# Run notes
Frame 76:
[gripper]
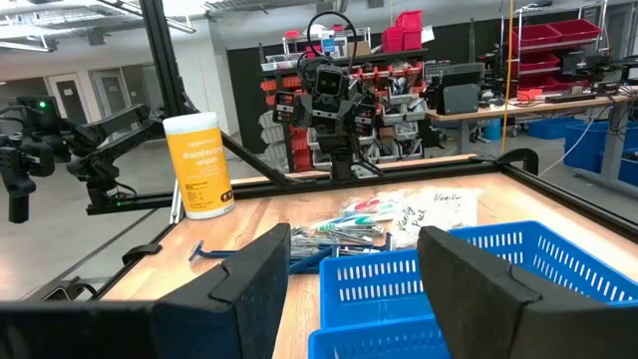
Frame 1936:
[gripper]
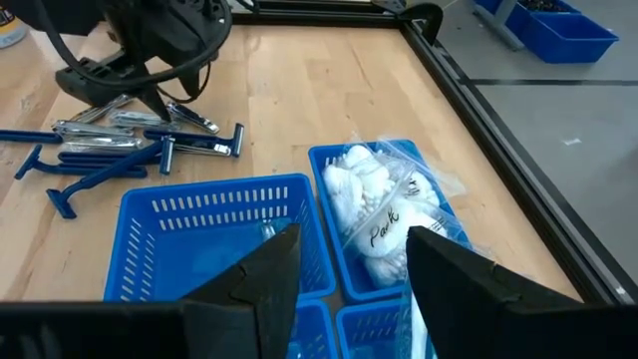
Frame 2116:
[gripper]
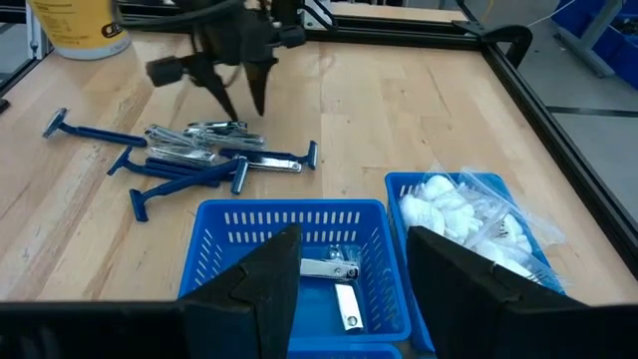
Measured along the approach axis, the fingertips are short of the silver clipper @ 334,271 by 132 mm.
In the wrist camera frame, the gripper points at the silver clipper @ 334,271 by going down.
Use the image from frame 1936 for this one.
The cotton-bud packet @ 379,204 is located 164 mm from the end effector's fingertips.
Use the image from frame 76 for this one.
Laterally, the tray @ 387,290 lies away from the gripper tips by 63 mm to the right.
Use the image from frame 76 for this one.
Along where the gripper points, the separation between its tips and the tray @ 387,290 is 201 mm.
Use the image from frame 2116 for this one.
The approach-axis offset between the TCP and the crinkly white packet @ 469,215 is 127 mm.
